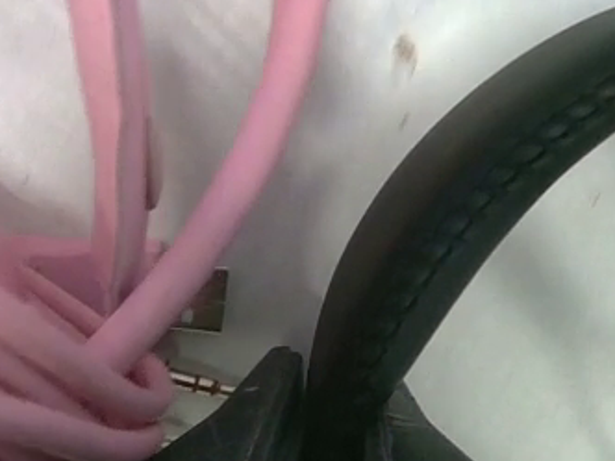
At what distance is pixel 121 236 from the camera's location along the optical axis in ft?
0.436

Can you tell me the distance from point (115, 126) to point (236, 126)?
0.84 inches

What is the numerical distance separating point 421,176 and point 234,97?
5.4cm

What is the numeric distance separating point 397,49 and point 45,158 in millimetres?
65

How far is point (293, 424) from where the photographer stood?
114 millimetres

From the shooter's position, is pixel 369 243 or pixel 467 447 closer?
pixel 369 243

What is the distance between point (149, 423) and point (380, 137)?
6.4cm

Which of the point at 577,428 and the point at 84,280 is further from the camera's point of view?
the point at 577,428

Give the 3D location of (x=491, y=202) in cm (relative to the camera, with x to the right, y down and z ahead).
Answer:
(2.2, -0.3, 9.6)

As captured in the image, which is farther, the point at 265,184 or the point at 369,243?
the point at 265,184

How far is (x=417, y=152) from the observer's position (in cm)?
10.4

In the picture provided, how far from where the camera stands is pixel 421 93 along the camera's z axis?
0.480 ft

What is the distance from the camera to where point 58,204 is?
0.144 metres

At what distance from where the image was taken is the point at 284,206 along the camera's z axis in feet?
0.482

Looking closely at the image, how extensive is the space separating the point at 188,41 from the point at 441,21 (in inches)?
1.77

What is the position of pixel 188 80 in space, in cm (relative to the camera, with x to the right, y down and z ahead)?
(-2.0, -2.6, 14.3)

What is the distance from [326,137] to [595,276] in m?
0.059

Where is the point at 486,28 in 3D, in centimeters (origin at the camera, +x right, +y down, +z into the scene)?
(3.3, -3.7, 14.6)

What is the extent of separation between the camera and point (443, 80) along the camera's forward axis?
146 mm

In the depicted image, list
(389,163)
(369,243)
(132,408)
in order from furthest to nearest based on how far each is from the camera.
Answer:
1. (389,163)
2. (132,408)
3. (369,243)

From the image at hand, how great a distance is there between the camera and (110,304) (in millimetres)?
133

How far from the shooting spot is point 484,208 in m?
0.096

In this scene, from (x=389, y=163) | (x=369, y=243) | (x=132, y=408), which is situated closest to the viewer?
(x=369, y=243)
